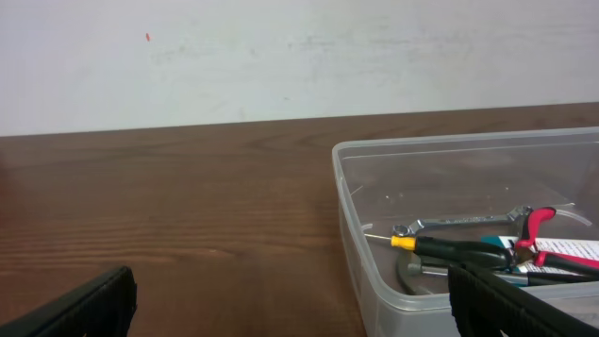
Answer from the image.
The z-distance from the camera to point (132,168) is 48cm.
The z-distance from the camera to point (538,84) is 61cm.
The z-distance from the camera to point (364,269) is 18cm.
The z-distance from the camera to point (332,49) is 54cm.
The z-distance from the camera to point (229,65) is 55cm.
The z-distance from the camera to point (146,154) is 52cm.
